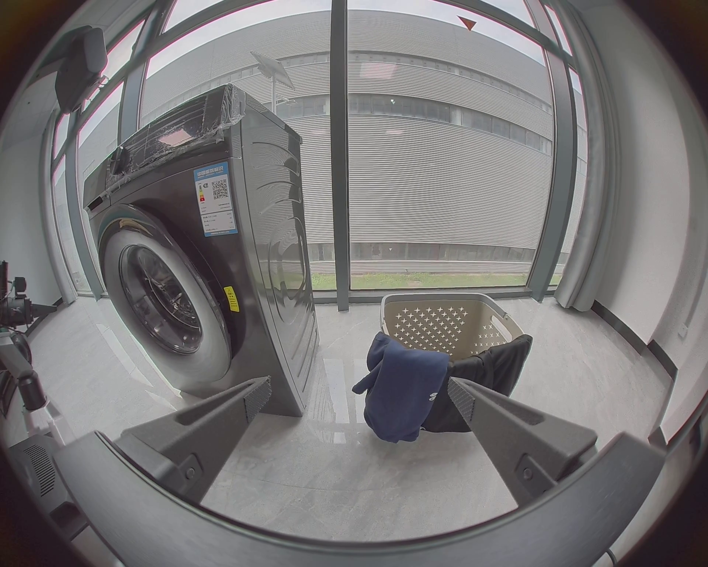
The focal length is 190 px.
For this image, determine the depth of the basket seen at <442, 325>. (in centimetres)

63cm.

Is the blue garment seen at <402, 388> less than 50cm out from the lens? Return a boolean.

True

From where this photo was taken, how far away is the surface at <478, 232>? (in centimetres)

107cm.

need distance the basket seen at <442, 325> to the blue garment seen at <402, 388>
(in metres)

0.35m.

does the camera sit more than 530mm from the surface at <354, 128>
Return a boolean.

True

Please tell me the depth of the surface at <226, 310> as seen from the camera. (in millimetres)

329mm.

